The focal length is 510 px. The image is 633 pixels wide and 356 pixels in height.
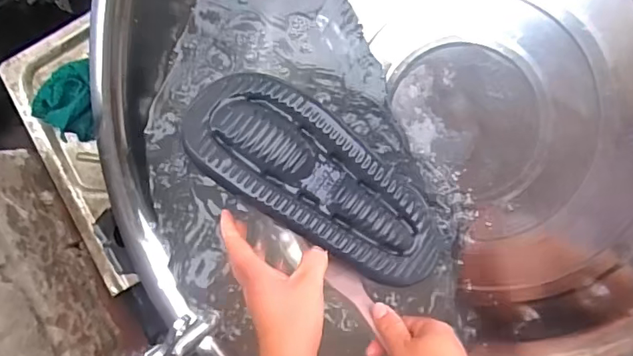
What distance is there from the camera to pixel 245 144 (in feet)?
1.52

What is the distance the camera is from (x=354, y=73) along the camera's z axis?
504mm

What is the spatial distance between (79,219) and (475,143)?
405mm

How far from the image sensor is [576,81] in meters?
0.41

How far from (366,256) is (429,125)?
0.449 feet

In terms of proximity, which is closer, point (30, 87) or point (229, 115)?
point (229, 115)

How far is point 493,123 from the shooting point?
1.475 ft

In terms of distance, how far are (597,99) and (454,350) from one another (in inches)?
8.84

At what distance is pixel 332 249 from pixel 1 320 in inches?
10.76

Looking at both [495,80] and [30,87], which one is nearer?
[495,80]

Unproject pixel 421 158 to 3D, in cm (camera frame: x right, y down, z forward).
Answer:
(10.1, -1.9, 48.9)

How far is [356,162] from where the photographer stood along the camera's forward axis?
477 mm

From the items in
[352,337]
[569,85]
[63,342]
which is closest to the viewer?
[569,85]

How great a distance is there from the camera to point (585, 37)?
393 mm

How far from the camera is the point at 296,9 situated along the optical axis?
1.655 ft

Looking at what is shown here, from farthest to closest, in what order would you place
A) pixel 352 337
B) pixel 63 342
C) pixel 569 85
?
pixel 352 337, pixel 63 342, pixel 569 85

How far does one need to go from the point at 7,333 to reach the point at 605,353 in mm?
488

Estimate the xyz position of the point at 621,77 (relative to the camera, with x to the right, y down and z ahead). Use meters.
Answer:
(0.232, -0.077, 0.388)

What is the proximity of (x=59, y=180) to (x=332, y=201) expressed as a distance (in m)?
0.29

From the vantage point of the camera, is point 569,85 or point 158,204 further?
point 158,204

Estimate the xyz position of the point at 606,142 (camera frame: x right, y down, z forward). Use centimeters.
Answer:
(23.0, -2.8, 40.6)

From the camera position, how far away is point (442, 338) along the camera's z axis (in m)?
0.40

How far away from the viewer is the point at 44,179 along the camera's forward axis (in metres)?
0.53
